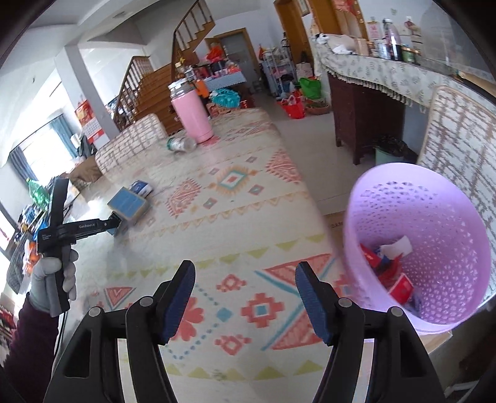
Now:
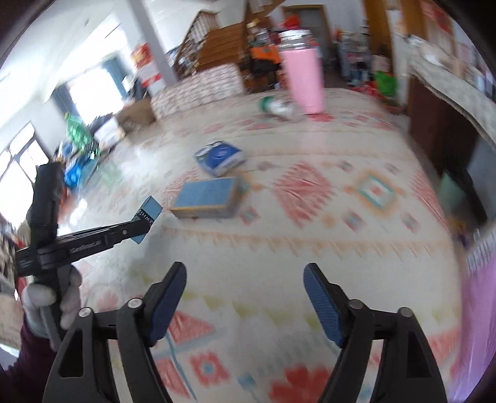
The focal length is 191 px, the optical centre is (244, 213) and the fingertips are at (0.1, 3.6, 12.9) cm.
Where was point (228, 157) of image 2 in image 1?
[141, 190]
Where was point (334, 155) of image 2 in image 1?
[210, 166]
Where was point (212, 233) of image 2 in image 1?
[132, 237]
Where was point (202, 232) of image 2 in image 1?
[127, 239]
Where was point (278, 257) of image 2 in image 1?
[163, 238]
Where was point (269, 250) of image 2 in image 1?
[158, 236]
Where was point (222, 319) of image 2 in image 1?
[134, 282]
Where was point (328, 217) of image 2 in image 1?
[194, 206]
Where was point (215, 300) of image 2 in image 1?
[132, 272]
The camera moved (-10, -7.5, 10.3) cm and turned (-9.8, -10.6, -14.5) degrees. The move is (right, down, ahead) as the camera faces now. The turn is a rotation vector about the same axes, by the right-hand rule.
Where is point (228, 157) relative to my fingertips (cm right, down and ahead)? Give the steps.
In image 1: (141, 190)
Lens distortion: too large to triangulate
Estimated depth ≈ 26.3 cm
Right of the camera ≈ -2.3 cm
Down from the camera ≈ -8.0 cm
From the fingertips = (right, down, depth) - fingertips = (-2.3, -8.0, 26.3) - (0.1, 3.6, 12.9) = (-2.4, -11.6, 13.4) cm
Between the fingers? no
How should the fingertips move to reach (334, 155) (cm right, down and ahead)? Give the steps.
In image 1: (210, 166)
Lens distortion: too large to triangulate
Estimated depth ≈ 24.1 cm
Right of the camera ≈ 12.9 cm
Down from the camera ≈ -8.4 cm
From the fingertips = (right, down, depth) - fingertips = (12.9, -8.4, 24.1) - (0.1, 3.6, 12.9) = (12.8, -12.0, 11.2) cm
Between the fingers? no
